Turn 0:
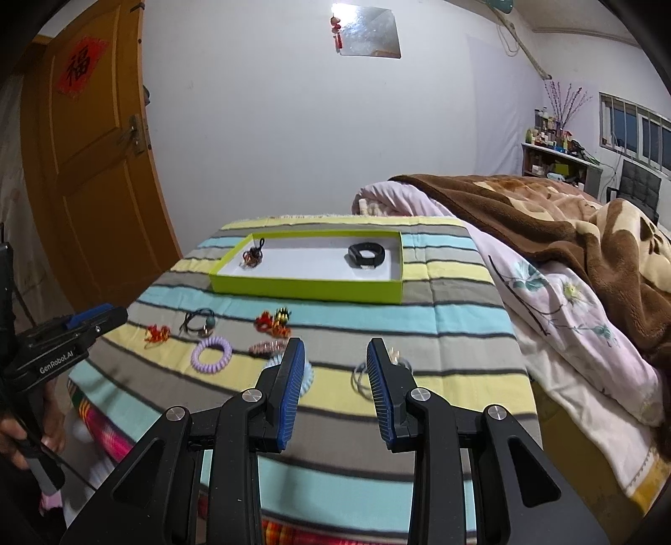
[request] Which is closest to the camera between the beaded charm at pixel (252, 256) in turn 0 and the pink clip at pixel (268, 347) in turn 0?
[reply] pink clip
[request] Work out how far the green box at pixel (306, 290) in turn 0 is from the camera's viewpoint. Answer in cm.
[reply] 32.6
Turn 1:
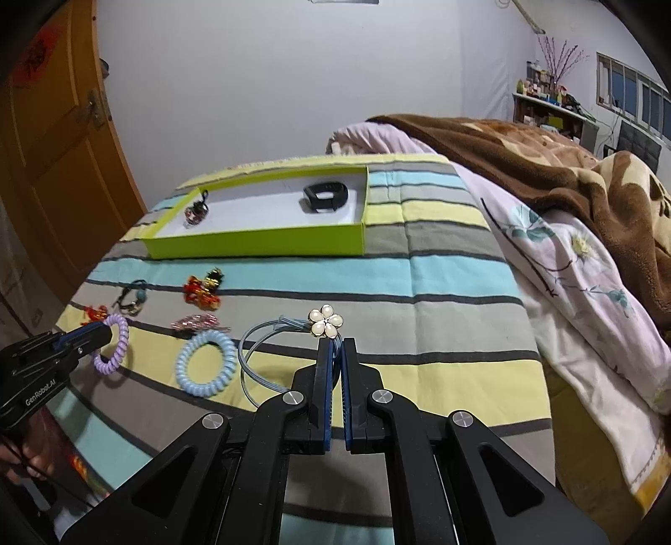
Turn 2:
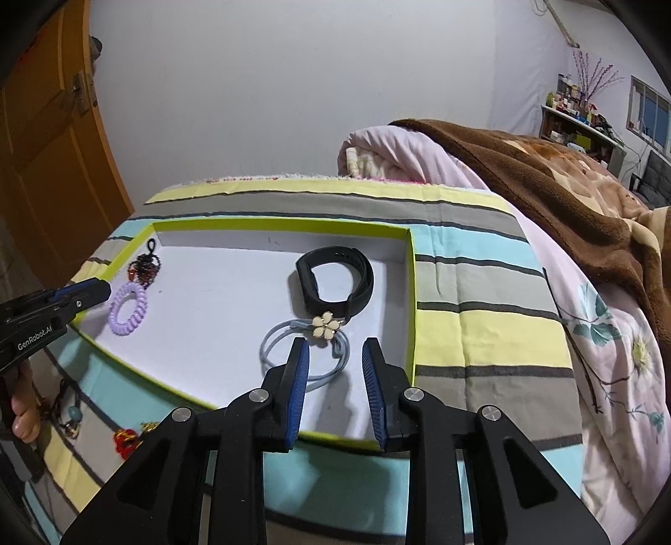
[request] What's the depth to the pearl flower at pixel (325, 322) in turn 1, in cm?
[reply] 13.0
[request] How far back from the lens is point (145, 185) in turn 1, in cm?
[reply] 109.5
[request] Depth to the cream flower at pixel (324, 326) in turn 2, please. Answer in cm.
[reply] 15.2
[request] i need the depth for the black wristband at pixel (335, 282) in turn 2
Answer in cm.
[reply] 19.6
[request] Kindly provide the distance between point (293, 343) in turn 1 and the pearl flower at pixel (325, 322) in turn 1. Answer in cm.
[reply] 5.7
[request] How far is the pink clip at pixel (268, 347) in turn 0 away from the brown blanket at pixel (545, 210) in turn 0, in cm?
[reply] 88.0
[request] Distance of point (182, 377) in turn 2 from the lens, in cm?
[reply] 14.5
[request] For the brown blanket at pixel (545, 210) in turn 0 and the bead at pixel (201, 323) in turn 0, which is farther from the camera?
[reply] brown blanket
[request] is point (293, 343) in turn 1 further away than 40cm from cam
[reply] No.
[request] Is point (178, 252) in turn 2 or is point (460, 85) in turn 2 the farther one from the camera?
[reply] point (460, 85) in turn 2
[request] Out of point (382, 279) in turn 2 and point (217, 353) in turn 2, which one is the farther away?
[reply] point (382, 279) in turn 2
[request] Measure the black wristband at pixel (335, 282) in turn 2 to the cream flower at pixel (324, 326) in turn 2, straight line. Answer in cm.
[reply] 5.1
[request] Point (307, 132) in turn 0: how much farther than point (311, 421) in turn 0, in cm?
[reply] 105.2
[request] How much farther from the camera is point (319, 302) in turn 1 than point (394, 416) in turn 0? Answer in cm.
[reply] 13.1
